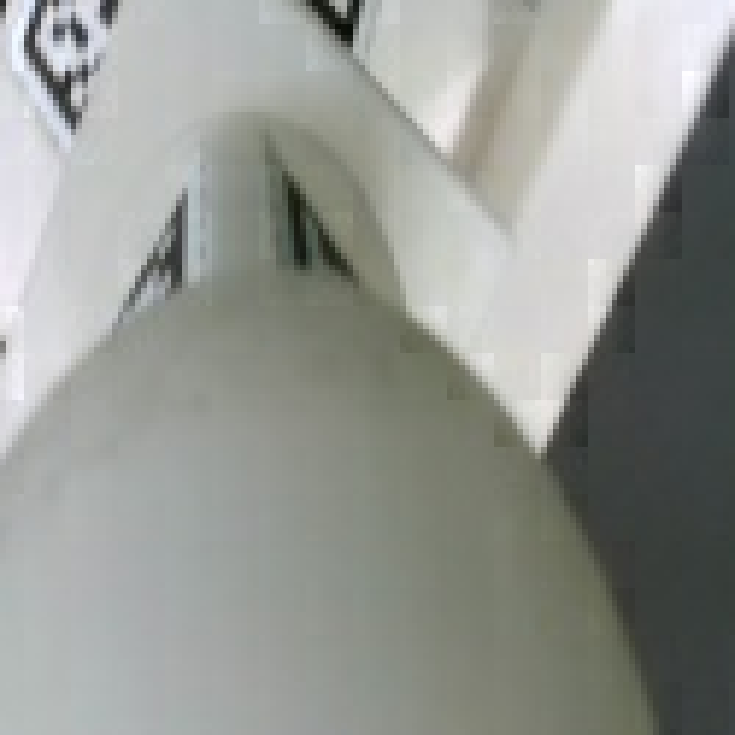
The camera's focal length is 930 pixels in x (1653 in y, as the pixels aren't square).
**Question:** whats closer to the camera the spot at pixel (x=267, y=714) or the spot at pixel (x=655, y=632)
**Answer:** the spot at pixel (x=267, y=714)

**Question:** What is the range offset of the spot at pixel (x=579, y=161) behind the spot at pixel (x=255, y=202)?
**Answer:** about 8.5 cm

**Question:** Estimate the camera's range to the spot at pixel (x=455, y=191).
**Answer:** about 12.8 cm

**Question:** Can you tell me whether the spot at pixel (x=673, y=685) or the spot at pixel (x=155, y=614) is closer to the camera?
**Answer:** the spot at pixel (x=155, y=614)

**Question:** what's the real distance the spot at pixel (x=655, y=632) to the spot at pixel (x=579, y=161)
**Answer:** about 9.3 cm

